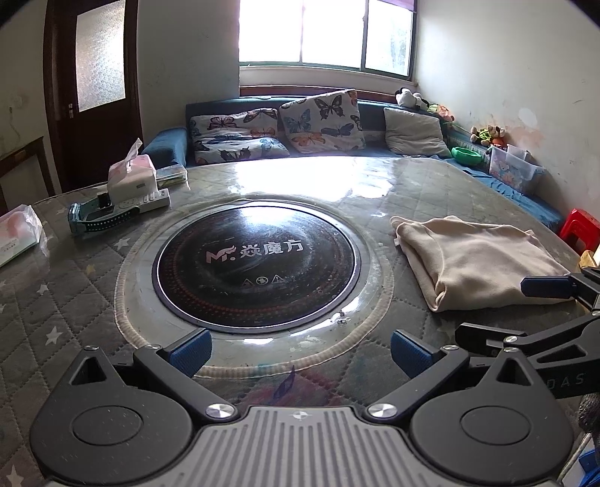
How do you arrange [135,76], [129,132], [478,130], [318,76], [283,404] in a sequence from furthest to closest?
[318,76] > [478,130] > [129,132] > [135,76] > [283,404]

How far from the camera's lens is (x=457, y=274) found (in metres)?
0.243

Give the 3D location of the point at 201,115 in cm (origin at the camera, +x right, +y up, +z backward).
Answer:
(-69.2, 103.0, -163.5)

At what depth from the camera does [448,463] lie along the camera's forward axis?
3.7 cm

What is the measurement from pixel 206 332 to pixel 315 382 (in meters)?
0.090

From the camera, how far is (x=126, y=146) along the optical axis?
1771 millimetres

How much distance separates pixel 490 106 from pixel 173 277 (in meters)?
2.733

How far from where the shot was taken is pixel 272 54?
2.159m

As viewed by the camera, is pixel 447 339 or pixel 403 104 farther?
pixel 403 104

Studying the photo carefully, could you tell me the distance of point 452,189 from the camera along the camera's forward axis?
0.523 meters

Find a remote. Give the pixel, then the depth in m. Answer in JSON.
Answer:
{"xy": [144, 200], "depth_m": 0.377}

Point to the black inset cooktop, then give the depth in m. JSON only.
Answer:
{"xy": [259, 262], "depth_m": 0.301}

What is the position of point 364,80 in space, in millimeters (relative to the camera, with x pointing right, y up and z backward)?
(662, 1943, -2413)

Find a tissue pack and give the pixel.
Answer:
[17,234]

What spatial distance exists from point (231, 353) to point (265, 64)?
9.318 ft

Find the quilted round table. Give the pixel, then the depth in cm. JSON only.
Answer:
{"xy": [68, 300], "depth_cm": 22.6}

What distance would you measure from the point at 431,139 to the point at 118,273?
2.482 metres

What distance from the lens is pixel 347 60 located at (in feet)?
7.785

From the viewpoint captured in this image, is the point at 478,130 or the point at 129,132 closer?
the point at 129,132

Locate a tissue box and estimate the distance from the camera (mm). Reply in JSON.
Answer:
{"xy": [131, 178], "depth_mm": 380}

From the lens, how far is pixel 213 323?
0.230 meters

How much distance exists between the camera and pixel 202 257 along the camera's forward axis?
0.304m
